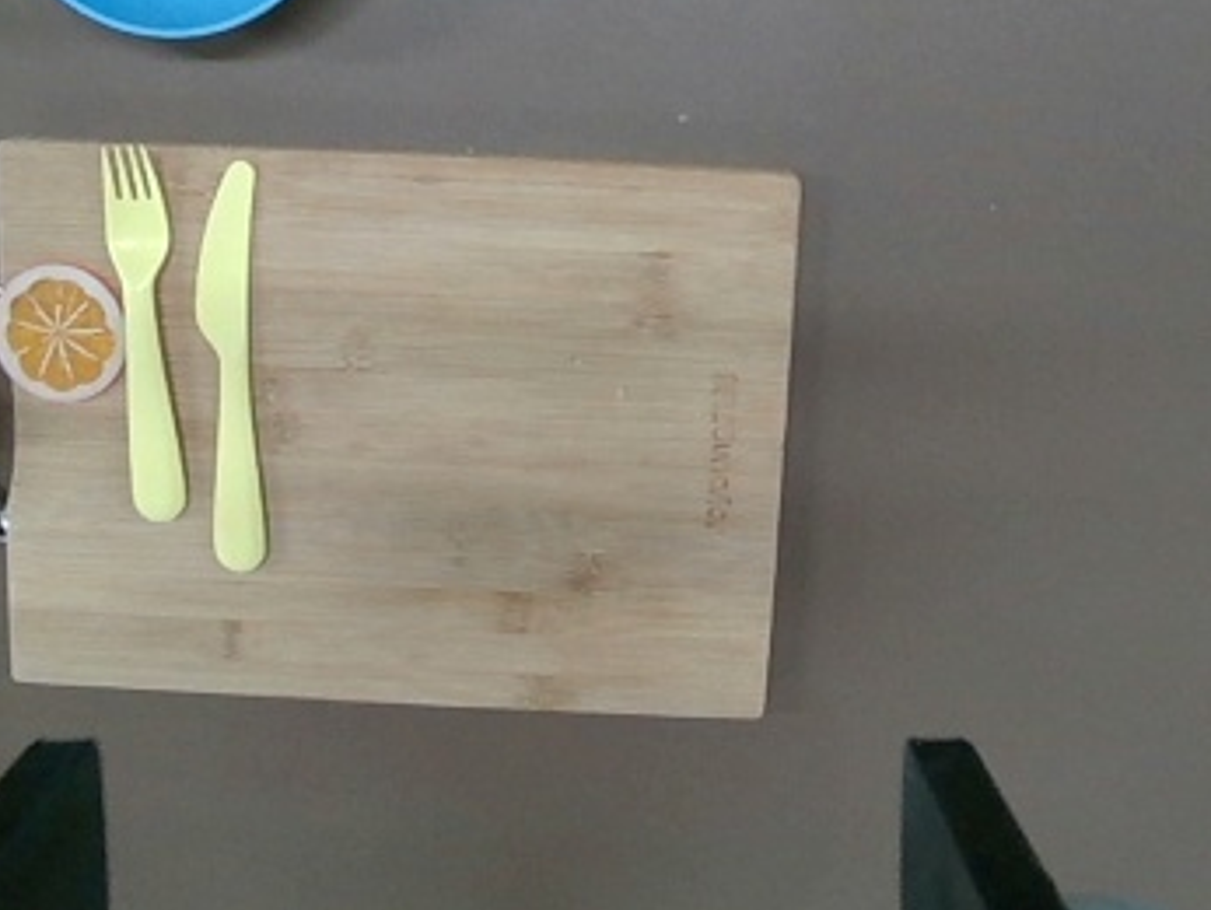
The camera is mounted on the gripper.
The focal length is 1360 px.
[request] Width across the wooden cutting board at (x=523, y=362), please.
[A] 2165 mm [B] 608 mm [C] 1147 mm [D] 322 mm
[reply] D
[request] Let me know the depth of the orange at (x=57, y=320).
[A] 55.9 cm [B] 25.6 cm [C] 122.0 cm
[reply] A
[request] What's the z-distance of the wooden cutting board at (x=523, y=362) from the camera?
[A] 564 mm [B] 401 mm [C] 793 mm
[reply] A
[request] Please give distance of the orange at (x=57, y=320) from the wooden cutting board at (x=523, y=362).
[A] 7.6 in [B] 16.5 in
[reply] A
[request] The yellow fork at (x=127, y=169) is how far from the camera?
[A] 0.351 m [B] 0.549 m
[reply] B
